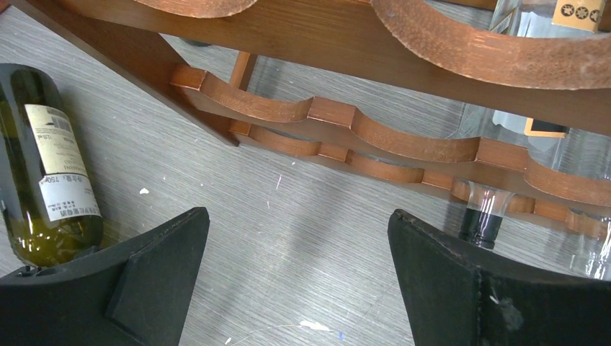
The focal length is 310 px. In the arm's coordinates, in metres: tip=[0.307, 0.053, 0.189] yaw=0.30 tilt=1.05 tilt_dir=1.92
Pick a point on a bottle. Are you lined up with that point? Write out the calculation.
Bottle: at (50, 208)
Where the gripper would land if lowered straight down: (313, 224)
Error right in the image ≈ -0.244 m
Error up in the image ≈ 0.013 m
Image right, in the arm's axes = (cos(yaw), sin(yaw)) = (cos(0.30), sin(0.30)) = (0.955, 0.296)
Image up, in the arm's axes = (-sin(yaw), cos(yaw)) = (-0.296, 0.955)
Move = error right · image right + error up · image up = -0.244 · (0.955, 0.296) + 0.013 · (-0.296, 0.955) = (-0.237, -0.060) m
Target = tip + move = (0.307, 0.053) + (-0.237, -0.060) = (0.070, -0.007) m
Length of the move = √((-0.237)² + (-0.060)²) = 0.244 m
Lined up (within 0.02 m)? 0.244 ≥ 0.02, so no
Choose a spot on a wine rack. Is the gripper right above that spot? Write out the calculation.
Wine rack: at (387, 41)
Where the gripper would land if lowered straight down: (313, 224)
Error right in the image ≈ 0.033 m
Error up in the image ≈ 0.041 m
Image right, in the arm's axes = (cos(yaw), sin(yaw)) = (cos(0.30), sin(0.30)) = (0.955, 0.296)
Image up, in the arm's axes = (-sin(yaw), cos(yaw)) = (-0.296, 0.955)
Move = error right · image right + error up · image up = 0.033 · (0.955, 0.296) + 0.041 · (-0.296, 0.955) = (0.019, 0.049) m
Target = tip + move = (0.307, 0.053) + (0.019, 0.049) = (0.326, 0.102) m
Length of the move = √(0.019² + 0.049²) = 0.053 m
Lined up (within 0.02 m)? 0.053 ≥ 0.02, so no
